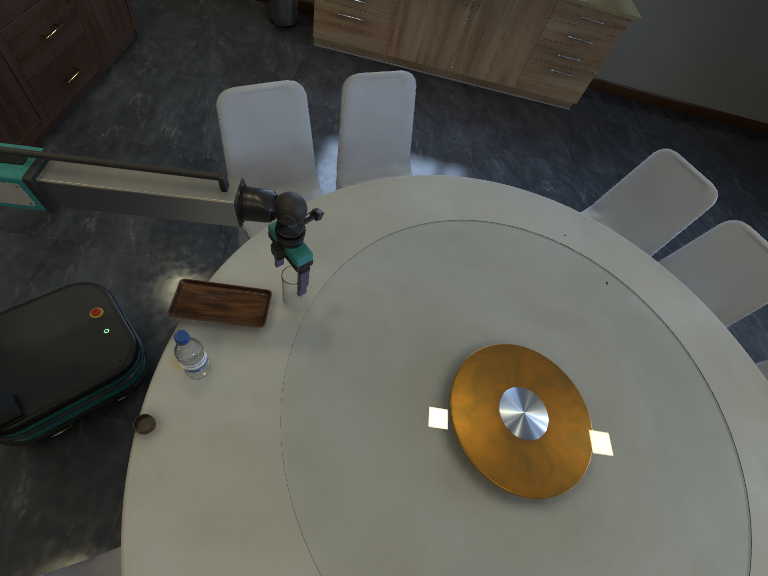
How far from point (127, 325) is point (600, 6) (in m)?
3.692

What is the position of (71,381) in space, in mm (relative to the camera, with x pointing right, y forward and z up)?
(-1144, 1459, -342)

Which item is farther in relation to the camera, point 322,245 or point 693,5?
point 693,5

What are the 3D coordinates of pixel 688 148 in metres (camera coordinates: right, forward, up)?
(2.896, 3.789, 1.327)

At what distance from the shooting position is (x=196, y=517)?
91.8 cm

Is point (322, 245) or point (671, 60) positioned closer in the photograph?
point (322, 245)

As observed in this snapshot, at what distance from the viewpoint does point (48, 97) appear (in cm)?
228.6

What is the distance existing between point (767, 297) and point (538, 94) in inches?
105.69

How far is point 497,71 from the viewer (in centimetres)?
343.9

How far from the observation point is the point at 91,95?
2.618 meters

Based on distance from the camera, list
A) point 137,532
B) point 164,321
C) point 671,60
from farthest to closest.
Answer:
point 671,60 → point 164,321 → point 137,532

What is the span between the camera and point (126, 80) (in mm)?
2759

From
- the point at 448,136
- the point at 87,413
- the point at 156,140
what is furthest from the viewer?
the point at 448,136

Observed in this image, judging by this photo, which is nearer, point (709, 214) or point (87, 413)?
point (87, 413)

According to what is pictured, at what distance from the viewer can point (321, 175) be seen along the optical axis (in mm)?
2644

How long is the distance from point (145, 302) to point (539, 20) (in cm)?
339.5

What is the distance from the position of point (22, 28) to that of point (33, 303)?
1.538m

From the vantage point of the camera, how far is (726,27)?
3.509 meters

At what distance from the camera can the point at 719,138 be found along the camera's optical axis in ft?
13.183

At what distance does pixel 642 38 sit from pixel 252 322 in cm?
439.2

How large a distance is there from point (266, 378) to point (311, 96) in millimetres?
2621

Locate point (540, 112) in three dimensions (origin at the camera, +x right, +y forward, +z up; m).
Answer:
(1.417, 3.607, 1.589)

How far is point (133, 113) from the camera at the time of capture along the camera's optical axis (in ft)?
8.551
